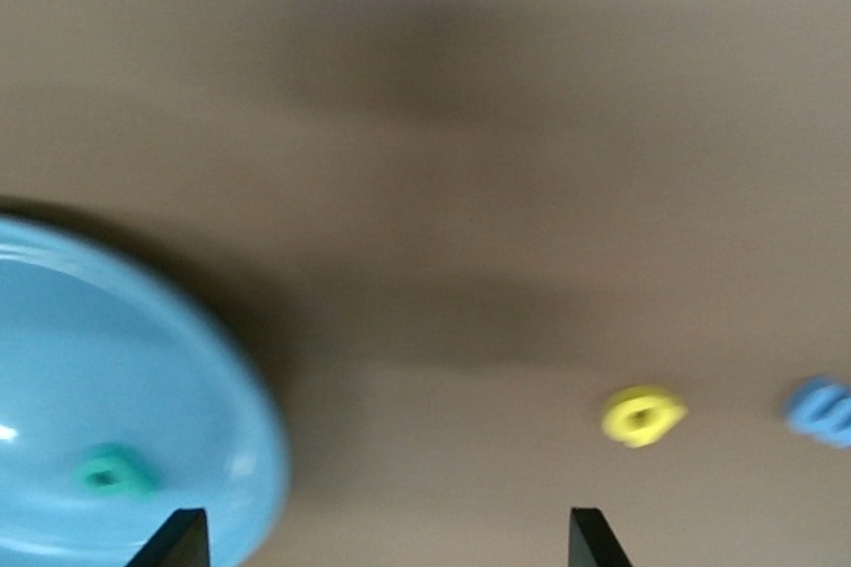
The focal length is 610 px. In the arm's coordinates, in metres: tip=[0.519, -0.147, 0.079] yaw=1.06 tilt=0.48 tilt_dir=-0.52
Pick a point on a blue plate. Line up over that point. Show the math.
Blue plate: at (89, 408)
Where the gripper would land: (401, 331)
Gap right in the image ≈ -0.129 m
Gap up in the image ≈ -0.031 m
Image right, in the arm's axes = (cos(yaw), sin(yaw)) = (cos(1.06), sin(1.06)) = (0.489, 0.872)
Image up, in the arm's axes = (-sin(yaw), cos(yaw)) = (-0.872, 0.489)
Move = gap right · image right + gap up · image up = -0.129 · (0.489, 0.872) + (-0.031) · (-0.872, 0.489) = (-0.036, -0.128) m
New position = tip + move = (0.519, -0.147) + (-0.036, -0.128) = (0.483, -0.275) m
Length of the move = √((-0.036)² + (-0.128)²) = 0.133 m
Lined up before the move (within 0.02 m)? 0.133 ≥ 0.02, so no
